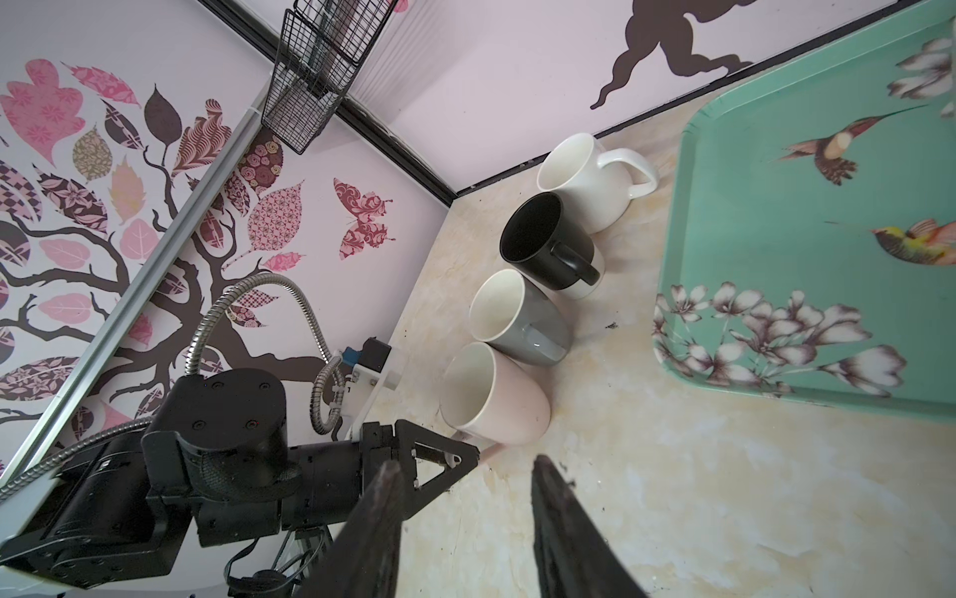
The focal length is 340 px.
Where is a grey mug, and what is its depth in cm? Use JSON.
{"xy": [522, 315], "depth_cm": 32.3}
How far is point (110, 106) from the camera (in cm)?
57.1
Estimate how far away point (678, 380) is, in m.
0.282
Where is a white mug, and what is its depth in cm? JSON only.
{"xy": [584, 176], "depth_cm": 37.6}
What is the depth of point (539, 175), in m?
0.432
